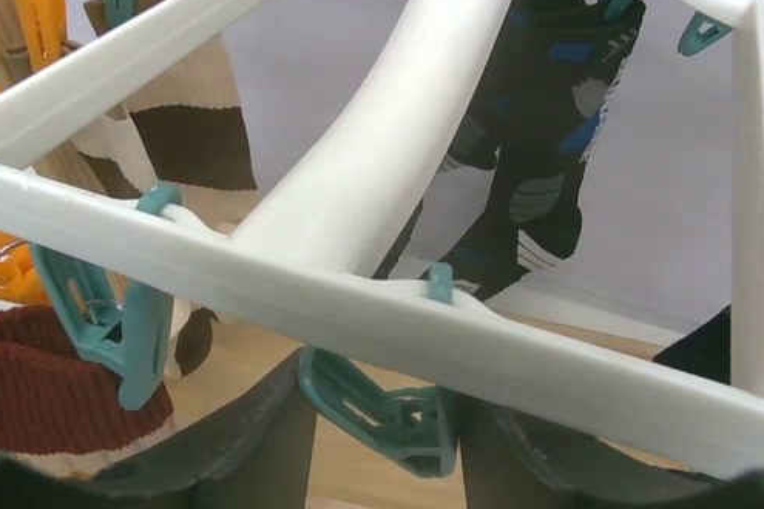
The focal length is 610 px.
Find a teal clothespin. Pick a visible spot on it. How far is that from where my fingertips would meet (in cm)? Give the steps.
Where the fingertips would meet: at (385, 362), depth ≈ 14.9 cm
Teal clothespin: at (408, 424), depth ≈ 12.8 cm
Forward = object depth - fingertip depth = 12.8 - 14.9 = -2.1 cm
Right of the fingertips ≈ 0.5 cm
Down from the fingertips ≈ 1.1 cm
Total distance = sqrt(forward^2 + right^2 + down^2) = sqrt((-2.1)^2 + 0.5^2 + 1.1^2) = 2.4 cm
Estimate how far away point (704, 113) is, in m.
0.536
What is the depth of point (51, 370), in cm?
15.7
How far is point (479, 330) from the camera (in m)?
0.100
